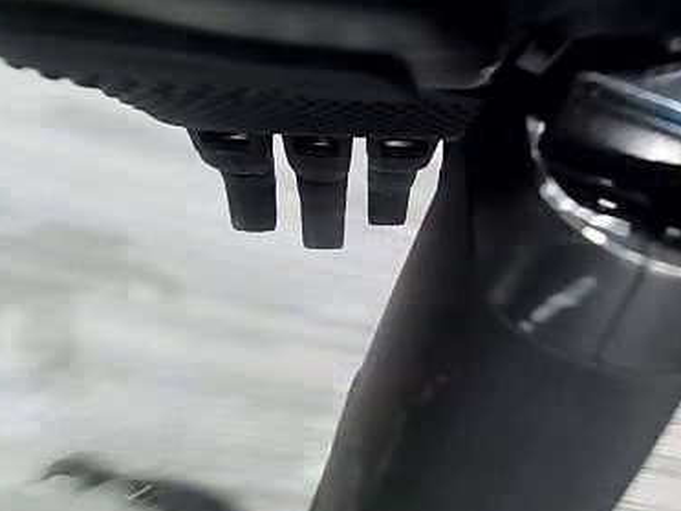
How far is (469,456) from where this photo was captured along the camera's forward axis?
0.080 metres

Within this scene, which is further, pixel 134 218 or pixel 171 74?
pixel 134 218

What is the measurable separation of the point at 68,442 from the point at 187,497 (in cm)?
12.4

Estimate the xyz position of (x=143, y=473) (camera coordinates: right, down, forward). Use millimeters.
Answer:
(-190, 212, 572)

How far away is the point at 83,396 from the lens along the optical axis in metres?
0.568

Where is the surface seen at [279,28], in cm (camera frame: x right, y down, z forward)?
(-0.6, -2.3, 5.6)

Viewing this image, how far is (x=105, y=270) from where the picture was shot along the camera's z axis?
23.24 inches

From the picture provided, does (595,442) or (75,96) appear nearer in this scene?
(595,442)

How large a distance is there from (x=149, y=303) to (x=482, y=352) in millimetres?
566

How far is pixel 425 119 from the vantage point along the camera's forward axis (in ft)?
0.245

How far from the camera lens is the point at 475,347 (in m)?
0.074

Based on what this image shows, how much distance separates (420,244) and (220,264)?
0.551 metres

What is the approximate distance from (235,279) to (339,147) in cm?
51.3

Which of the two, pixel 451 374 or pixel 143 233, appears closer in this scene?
pixel 451 374

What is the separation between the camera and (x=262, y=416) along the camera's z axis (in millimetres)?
609

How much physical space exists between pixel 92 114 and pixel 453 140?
2.010ft

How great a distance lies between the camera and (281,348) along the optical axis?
24.59 inches

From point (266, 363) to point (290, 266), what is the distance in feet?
0.360

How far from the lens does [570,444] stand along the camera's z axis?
0.073 meters

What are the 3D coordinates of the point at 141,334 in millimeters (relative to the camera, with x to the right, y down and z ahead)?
(-200, 79, 590)

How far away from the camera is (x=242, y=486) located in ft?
1.951
